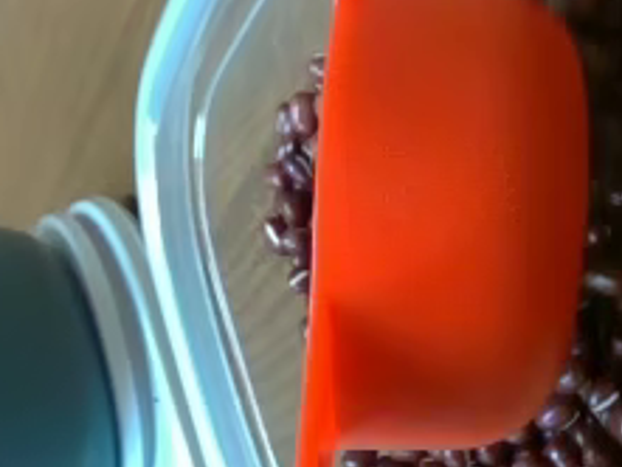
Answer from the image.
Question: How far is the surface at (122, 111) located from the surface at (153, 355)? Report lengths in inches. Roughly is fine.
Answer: Roughly 5in.

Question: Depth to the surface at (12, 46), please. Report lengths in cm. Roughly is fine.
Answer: Roughly 62cm.

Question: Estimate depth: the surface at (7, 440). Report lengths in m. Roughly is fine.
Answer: Roughly 0.34m.

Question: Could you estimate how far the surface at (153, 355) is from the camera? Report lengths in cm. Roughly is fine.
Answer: Roughly 38cm.

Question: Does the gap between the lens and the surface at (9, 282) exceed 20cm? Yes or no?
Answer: Yes.

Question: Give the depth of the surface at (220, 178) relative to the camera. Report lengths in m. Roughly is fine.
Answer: Roughly 0.19m.

